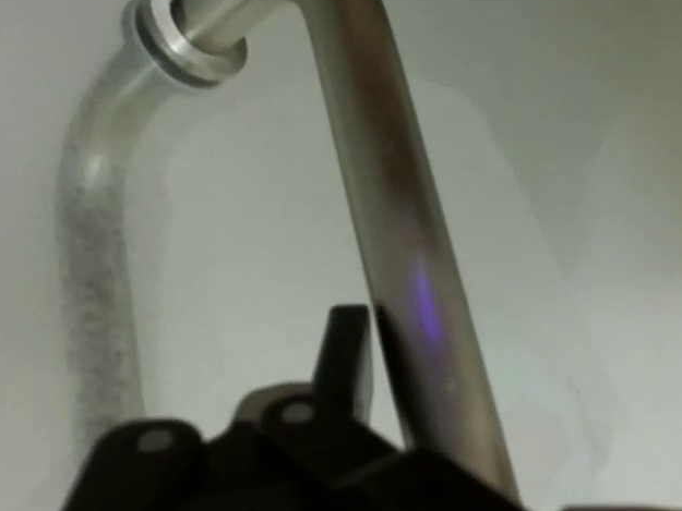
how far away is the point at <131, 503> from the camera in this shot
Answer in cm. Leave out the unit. 9.9
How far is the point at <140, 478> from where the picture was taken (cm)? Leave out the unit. 10.3
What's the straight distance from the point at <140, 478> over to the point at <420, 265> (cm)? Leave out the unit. 6.6
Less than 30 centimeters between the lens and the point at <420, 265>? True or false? true
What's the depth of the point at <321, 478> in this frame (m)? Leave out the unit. 0.103
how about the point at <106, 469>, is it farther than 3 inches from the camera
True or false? true
